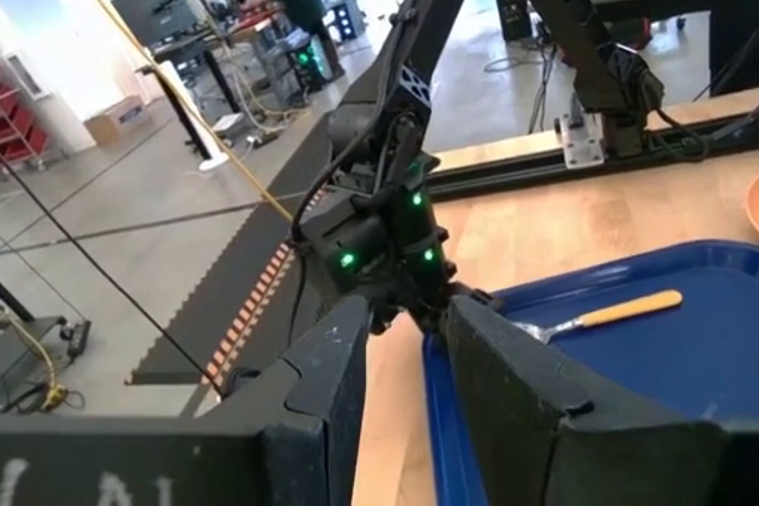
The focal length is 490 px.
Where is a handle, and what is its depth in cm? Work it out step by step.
Pixel: (664, 299)
Edge pixels: (581, 320), (681, 295)
Apparent size = sqrt((681 - 581)^2 + (320 - 295)^2) = 103 px
Real size ≈ 9.9 cm
Distance from the camera = focal length * real size / apparent size = 490 * 9.9 / 103 = 47.1 cm
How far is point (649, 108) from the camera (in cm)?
63.6
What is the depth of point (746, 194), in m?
0.516
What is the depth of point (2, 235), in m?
4.152
